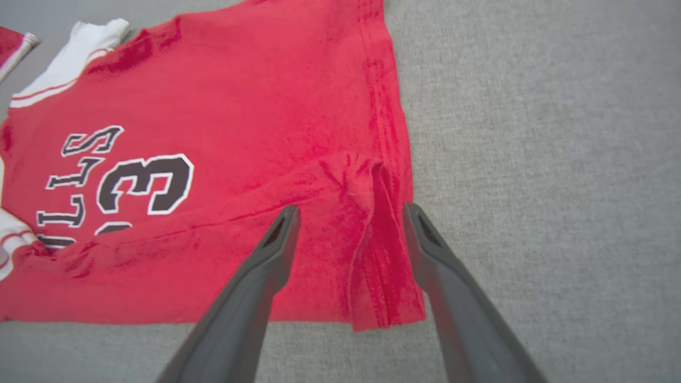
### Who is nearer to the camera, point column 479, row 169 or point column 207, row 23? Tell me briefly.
Point column 479, row 169 is closer to the camera.

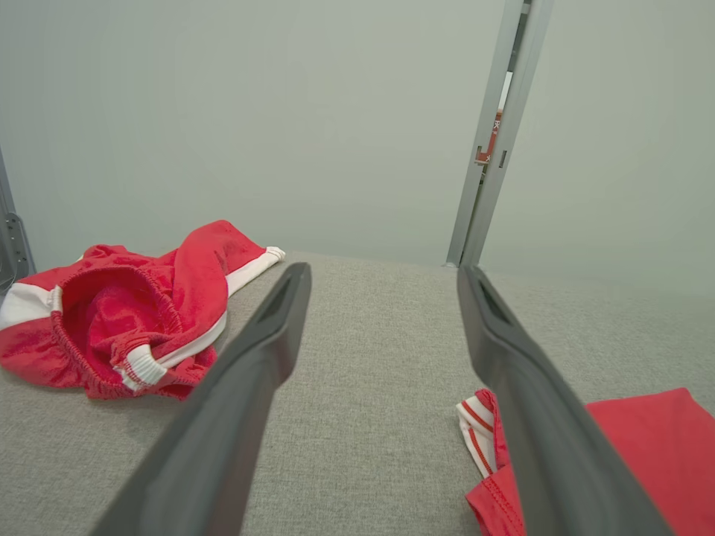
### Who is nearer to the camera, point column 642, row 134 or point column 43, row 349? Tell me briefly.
Point column 43, row 349 is closer to the camera.

